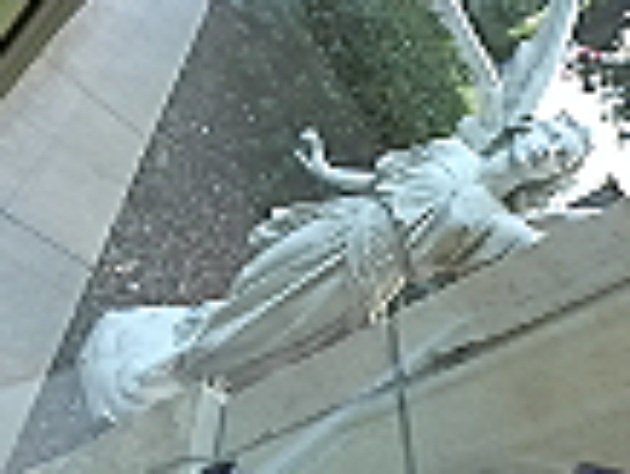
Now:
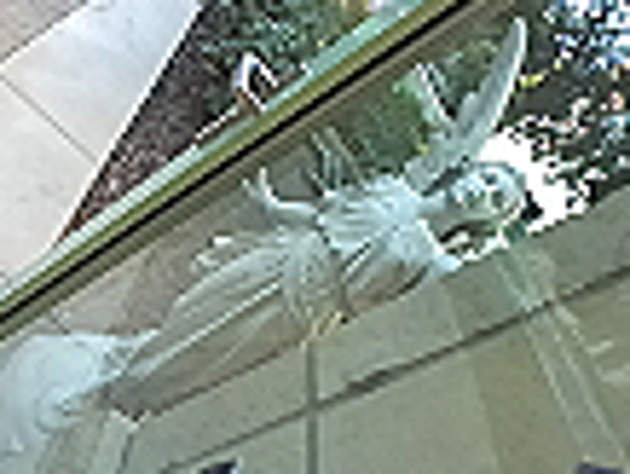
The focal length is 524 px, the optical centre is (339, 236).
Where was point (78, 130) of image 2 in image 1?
[123, 106]
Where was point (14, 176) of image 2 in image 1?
[72, 158]
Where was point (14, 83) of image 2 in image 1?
[59, 66]
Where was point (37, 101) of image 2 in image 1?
[82, 81]
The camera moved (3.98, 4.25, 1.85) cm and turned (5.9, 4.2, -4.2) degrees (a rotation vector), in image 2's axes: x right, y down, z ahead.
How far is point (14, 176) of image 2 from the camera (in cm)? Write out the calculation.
Same point in image 1: (72, 158)
Lens distortion: small
Without the rotation = (72, 158) rotated by (-5.9, -4.2, 4.2) degrees = (30, 189)
Disparity in x = 30 - 14 = 16 px
Pixels from centre = 30 - 339 = -309 px
Depth = (focal length * move right - pixels from centre * move ahead) / disparity = (524 * 3.98 - (-309) * 1.85) / 16 = (2085.52 - (-571.65)) / 16 = 2657.17 / 16 = 166.1 cm
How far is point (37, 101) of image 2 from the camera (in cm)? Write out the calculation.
Same point in image 1: (82, 81)
Lens distortion: small
Without the rotation = (82, 81) rotated by (-5.9, -4.2, 4.2) degrees = (51, 114)
Disparity in x = 51 - 37 = 14 px
Pixels from centre = 51 - 339 = -288 px
Depth = (focal length * move right - pixels from centre * move ahead) / disparity = (524 * 3.98 - (-288) * 1.85) / 14 = (2085.52 - (-532.8)) / 14 = 2618.32 / 14 = 187.0 cm
